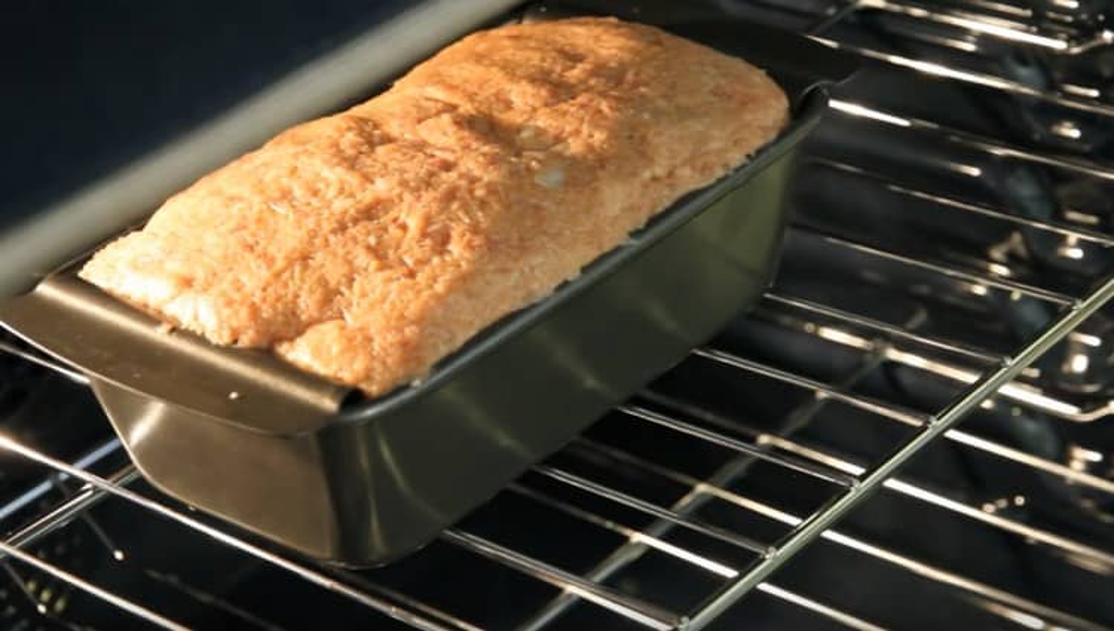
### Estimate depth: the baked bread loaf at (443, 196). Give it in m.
0.741 metres.

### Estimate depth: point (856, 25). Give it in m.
0.952 metres.

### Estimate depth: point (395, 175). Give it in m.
0.747 metres.

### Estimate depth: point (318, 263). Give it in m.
0.721 metres.

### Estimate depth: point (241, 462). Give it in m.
0.700 metres.

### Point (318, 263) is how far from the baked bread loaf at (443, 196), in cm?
4.2 centimetres.

